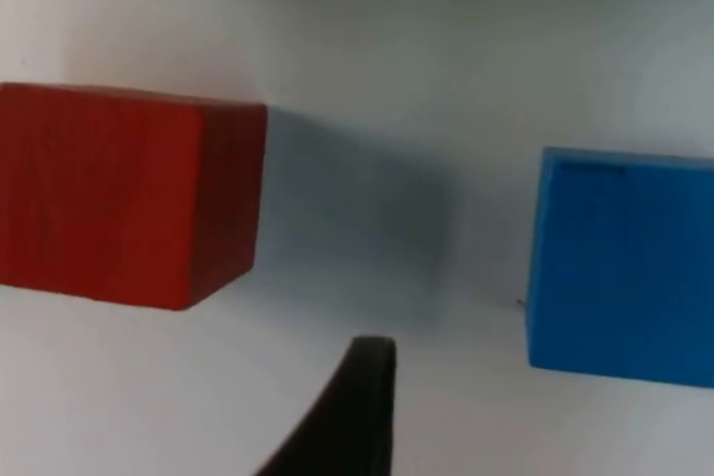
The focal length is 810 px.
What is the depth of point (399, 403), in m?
0.239
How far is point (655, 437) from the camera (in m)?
0.232
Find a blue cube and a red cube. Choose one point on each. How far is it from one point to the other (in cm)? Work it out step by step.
Blue cube: pixel (650, 269), depth: about 17.8 cm
Red cube: pixel (119, 194), depth: about 18.9 cm
Difference in the image plane: about 12.1 cm
Depth difference = 18.9 - 17.8 = 1.1 cm
Distance = sqrt(difference in the image plane^2 + depth difference^2) = sqrt(12.1^2 + 1.1^2) = 12.1 cm
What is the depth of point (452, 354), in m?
0.236
